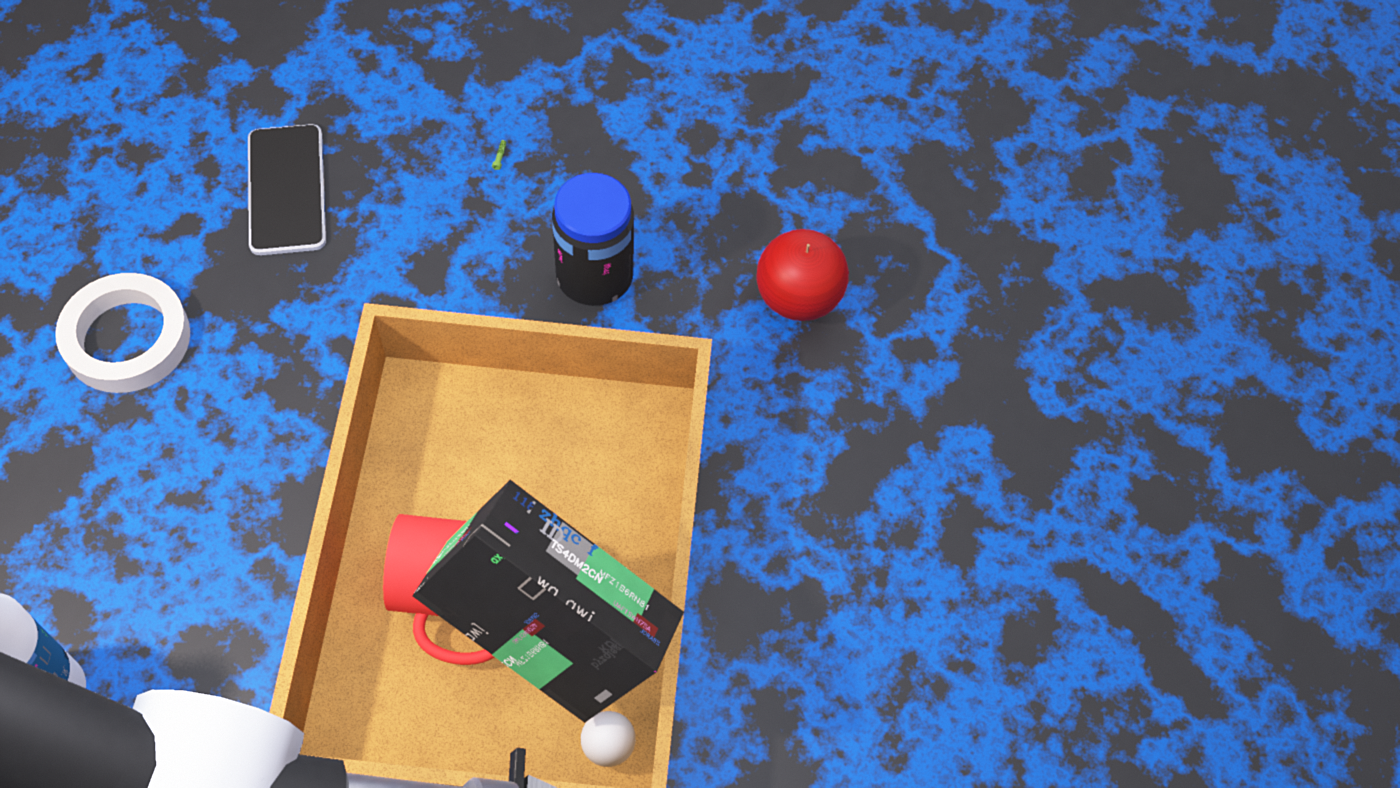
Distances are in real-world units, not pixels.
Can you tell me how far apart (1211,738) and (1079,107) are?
64.7cm

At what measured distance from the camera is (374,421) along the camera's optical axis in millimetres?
1334

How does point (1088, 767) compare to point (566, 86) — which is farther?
point (566, 86)

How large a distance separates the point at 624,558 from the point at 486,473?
0.14 metres

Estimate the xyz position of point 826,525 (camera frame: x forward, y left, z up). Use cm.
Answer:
(131.1, -10.9, -11.3)

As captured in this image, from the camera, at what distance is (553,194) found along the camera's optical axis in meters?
1.46

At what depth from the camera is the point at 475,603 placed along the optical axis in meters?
1.12

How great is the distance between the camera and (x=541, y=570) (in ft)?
3.56

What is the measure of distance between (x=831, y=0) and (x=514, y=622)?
80.0 cm

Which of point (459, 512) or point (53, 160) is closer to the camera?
point (459, 512)

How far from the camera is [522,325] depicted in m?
1.30

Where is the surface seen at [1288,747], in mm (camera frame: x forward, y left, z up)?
(1236, -478, -287)

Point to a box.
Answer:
(549,603)

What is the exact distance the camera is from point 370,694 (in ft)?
4.00

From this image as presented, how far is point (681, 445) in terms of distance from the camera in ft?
4.39

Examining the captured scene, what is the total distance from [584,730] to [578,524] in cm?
19.0

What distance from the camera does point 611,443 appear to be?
1.33 m

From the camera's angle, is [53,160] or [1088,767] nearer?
[1088,767]
